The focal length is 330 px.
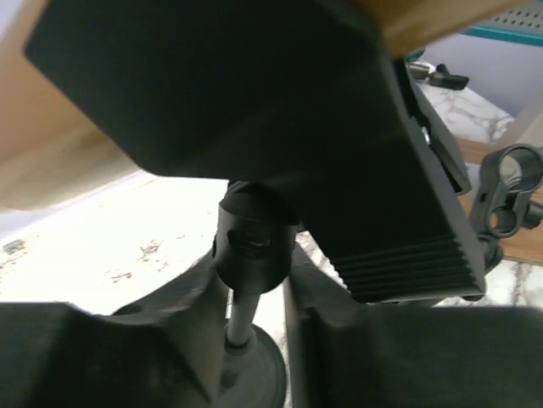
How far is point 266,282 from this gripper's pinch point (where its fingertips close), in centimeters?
4.8

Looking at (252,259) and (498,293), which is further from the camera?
(498,293)

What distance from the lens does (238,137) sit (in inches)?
2.27

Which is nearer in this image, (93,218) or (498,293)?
(93,218)

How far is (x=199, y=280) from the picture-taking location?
0.316 ft

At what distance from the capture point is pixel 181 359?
2.51 inches

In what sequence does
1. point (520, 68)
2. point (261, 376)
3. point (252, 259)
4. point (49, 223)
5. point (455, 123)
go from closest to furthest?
point (252, 259), point (261, 376), point (49, 223), point (455, 123), point (520, 68)

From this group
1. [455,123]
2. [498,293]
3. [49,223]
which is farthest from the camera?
[455,123]

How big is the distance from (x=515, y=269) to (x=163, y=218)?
17.98 inches

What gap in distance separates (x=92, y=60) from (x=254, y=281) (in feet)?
0.231

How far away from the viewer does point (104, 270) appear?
343 millimetres

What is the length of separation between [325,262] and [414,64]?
0.520 meters

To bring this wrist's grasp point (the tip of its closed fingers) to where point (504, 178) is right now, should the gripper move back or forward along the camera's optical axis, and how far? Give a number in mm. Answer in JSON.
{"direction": "forward", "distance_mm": 43}

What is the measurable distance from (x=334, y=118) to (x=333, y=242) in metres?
0.031

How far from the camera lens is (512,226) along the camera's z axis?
19.0 centimetres

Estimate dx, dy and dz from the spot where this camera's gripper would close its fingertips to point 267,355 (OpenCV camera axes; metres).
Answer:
(0.001, 0.119, 0.161)

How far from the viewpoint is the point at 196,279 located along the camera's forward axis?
0.098 meters

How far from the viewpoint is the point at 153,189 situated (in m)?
0.413

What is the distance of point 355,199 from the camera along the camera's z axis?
0.065 metres

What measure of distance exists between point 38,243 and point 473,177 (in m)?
0.578

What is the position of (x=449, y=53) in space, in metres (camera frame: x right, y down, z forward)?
(0.378, -0.331, 0.708)

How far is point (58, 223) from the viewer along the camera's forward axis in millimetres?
365

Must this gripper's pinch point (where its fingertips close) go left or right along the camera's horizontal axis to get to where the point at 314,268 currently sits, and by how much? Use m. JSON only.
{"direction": "right", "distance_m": 0.020}

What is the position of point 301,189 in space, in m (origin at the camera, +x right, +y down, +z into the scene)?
(0.005, -0.004, 0.065)

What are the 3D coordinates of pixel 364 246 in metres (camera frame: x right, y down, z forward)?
(0.020, 0.008, 0.073)

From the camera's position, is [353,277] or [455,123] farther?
[455,123]

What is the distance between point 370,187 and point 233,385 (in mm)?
279
